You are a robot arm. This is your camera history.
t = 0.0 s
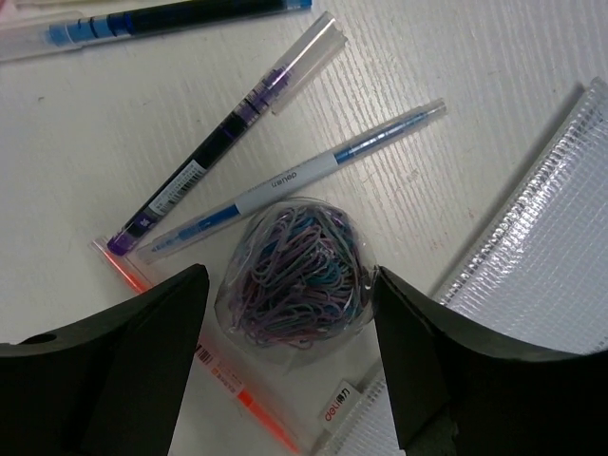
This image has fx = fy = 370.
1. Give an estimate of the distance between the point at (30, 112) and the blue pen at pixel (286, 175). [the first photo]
11.9 cm
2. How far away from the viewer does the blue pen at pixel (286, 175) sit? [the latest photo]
16.7 cm
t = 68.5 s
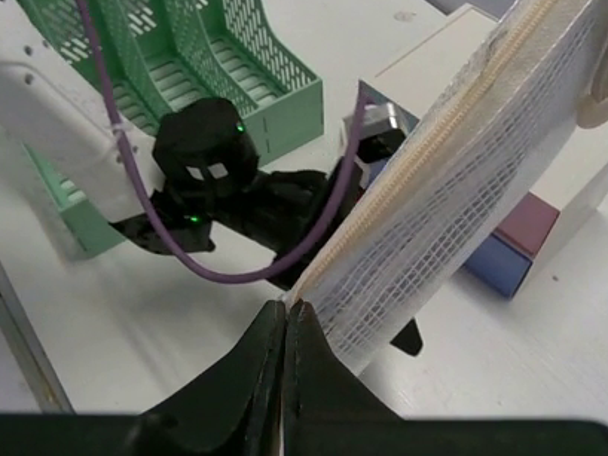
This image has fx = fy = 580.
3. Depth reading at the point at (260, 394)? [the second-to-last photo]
18.8 cm
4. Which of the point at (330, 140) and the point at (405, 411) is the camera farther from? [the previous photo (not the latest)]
The point at (330, 140)
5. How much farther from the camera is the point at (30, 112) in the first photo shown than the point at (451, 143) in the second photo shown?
2.9 cm
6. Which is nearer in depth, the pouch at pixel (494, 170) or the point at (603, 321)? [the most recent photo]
The pouch at pixel (494, 170)
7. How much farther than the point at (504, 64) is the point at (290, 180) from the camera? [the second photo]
33.4 cm
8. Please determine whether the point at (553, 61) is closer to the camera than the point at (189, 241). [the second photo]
Yes
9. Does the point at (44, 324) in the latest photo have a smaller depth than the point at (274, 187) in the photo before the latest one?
No
